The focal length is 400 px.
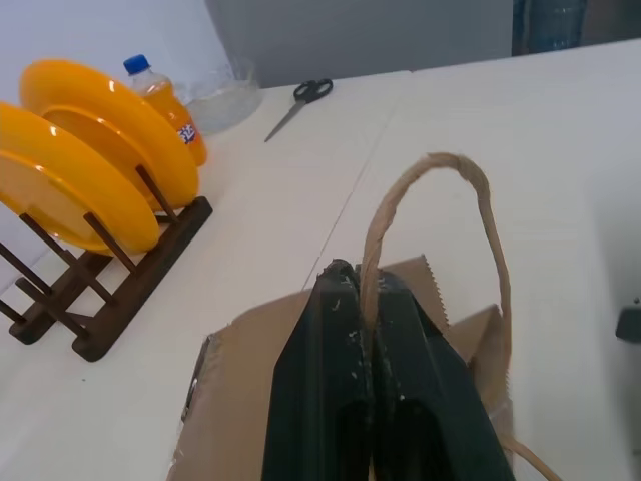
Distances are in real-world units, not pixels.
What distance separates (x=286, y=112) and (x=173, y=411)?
466 mm

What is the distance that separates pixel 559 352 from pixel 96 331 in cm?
36.0

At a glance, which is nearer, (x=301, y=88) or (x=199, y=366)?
(x=199, y=366)

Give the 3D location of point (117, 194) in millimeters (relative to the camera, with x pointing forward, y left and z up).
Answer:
(326, 168, 41)

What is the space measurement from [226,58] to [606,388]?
803mm

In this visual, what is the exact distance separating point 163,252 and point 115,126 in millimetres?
128

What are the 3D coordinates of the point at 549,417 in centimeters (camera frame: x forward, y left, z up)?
(21.4, -12.5, -9.4)

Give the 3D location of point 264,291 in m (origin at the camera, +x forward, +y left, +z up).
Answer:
(0.349, 0.049, -0.041)

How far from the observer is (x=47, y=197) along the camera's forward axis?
345 millimetres

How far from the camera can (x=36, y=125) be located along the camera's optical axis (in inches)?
11.42

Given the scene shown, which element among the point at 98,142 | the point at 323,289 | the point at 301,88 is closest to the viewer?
the point at 323,289

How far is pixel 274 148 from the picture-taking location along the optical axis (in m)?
0.54

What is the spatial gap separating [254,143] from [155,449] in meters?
0.41

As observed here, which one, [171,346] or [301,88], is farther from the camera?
[301,88]

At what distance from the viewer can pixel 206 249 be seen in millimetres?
419

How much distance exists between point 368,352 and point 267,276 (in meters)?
0.30

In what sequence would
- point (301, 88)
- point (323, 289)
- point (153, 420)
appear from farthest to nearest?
1. point (301, 88)
2. point (153, 420)
3. point (323, 289)

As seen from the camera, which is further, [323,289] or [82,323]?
[82,323]

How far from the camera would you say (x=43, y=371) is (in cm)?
36.0

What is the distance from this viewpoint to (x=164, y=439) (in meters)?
0.27

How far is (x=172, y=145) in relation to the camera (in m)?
0.37

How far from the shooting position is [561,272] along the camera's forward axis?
27.5 cm

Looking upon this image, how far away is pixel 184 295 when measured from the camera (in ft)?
1.24
